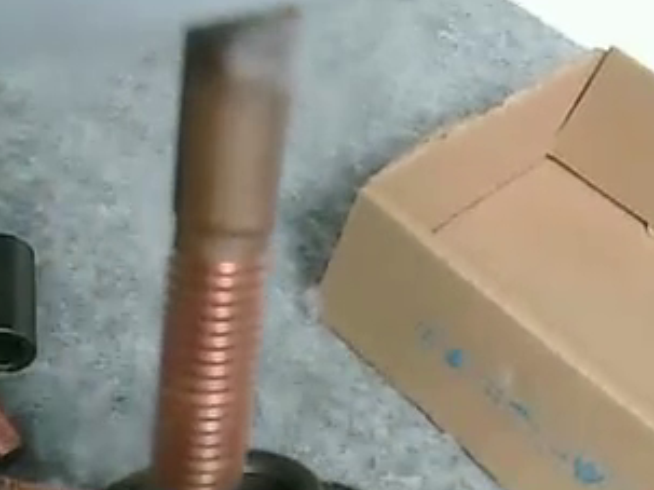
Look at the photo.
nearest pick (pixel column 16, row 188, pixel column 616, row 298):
pixel column 16, row 188
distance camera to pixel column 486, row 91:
45.0 centimetres
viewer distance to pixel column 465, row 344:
26.5 centimetres
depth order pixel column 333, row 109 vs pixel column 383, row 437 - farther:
pixel column 333, row 109
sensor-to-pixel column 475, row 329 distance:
26.1 centimetres
